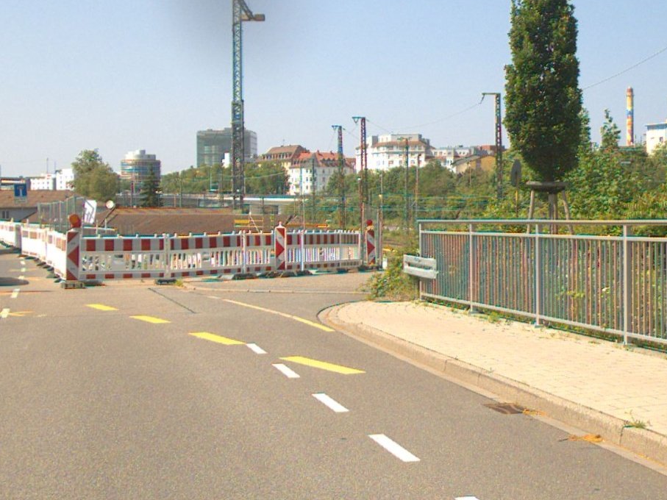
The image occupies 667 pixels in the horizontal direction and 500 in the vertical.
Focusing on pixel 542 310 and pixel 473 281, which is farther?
pixel 473 281

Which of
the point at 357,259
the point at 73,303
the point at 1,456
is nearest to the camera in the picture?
the point at 1,456

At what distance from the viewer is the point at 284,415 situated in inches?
379

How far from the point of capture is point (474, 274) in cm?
1743

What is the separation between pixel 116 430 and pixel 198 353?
4754 mm

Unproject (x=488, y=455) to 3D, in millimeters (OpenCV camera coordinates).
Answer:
(1033, 1300, 7862)

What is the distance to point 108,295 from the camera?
24246 mm

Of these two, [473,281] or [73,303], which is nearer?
[473,281]

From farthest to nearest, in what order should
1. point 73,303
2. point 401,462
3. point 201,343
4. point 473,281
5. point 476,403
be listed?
point 73,303 > point 473,281 > point 201,343 > point 476,403 > point 401,462

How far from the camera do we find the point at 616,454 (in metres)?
7.79

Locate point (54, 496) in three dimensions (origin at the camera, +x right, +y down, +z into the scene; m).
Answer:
(-1.57, 1.33, 6.95)

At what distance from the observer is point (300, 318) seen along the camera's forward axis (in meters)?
17.8

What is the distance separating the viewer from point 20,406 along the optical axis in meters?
10.3

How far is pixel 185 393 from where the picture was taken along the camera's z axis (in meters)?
10.7

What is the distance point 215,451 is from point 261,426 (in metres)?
0.96

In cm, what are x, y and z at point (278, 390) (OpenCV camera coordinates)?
(-49, 120, 1081)

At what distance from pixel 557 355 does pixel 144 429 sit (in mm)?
4573

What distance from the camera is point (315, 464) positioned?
7625 mm

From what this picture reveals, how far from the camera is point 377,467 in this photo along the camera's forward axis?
7.46 metres

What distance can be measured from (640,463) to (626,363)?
361cm

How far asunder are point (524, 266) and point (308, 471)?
28.5 ft

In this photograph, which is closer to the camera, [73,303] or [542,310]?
[542,310]

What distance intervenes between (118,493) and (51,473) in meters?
0.80
